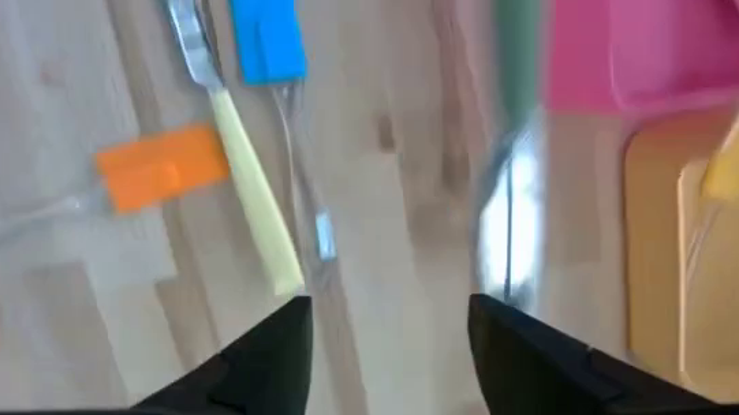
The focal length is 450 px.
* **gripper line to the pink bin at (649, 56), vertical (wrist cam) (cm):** up: 6.8
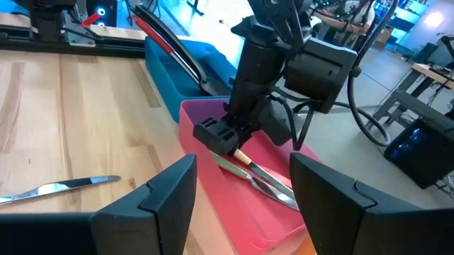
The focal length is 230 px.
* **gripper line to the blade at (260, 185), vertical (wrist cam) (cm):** down: 16.7
